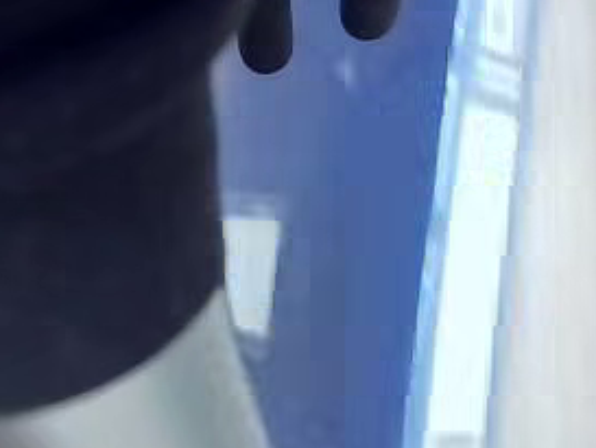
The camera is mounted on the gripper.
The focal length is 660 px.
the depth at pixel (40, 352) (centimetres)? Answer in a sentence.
The estimated depth of pixel (40, 352) from the camera is 6 centimetres.
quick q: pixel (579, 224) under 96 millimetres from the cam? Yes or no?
no
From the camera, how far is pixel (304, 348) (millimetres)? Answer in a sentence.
Seen from the camera, pixel (304, 348) lies at a depth of 207 millimetres.
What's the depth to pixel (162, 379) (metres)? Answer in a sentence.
The depth of pixel (162, 379) is 0.06 metres.
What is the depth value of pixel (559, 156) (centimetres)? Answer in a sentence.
Looking through the camera, pixel (559, 156) is about 20 centimetres away.
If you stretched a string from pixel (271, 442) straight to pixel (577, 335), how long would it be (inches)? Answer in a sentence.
In the real scene, pixel (271, 442) and pixel (577, 335) are separated by 4 inches, point to point.
